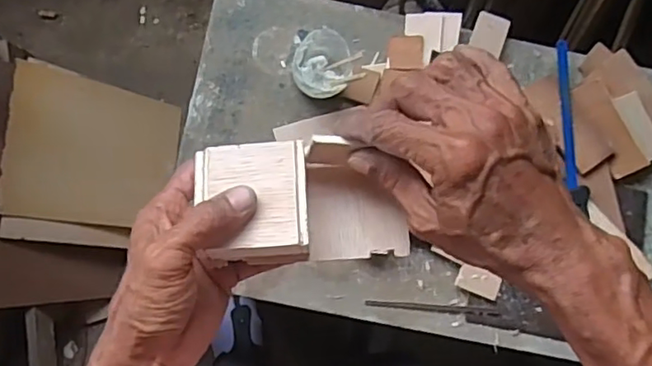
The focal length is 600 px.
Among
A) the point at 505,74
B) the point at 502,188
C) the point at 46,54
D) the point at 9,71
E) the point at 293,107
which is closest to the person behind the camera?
the point at 502,188

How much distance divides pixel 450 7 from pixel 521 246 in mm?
1006

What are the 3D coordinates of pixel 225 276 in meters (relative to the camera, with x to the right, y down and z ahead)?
(-0.063, 0.059, 0.375)

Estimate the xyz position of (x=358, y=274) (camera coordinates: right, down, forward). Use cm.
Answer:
(3.5, 9.9, 65.6)

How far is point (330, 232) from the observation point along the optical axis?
1.213 ft

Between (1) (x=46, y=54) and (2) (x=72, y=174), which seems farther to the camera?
(1) (x=46, y=54)

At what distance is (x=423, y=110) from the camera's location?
322 mm

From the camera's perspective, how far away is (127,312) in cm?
31.2

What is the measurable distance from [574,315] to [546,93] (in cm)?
43.9

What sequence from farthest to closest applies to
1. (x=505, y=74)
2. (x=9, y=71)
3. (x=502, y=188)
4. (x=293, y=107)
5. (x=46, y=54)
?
(x=46, y=54), (x=9, y=71), (x=293, y=107), (x=505, y=74), (x=502, y=188)

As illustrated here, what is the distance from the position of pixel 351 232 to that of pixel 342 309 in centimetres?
29.8

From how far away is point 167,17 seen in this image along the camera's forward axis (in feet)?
3.997

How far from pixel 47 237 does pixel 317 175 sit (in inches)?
29.85

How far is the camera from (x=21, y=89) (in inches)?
37.18

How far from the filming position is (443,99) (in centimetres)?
31.5

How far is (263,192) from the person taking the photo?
33.4 cm

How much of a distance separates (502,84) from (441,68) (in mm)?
38

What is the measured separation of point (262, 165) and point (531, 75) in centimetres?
46.0

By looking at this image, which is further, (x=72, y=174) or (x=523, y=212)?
(x=72, y=174)

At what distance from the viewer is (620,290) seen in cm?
29.8

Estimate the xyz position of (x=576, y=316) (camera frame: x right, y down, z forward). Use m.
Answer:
(0.121, 0.064, 0.297)

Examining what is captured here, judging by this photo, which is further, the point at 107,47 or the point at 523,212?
the point at 107,47

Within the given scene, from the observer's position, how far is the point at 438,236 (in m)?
0.318
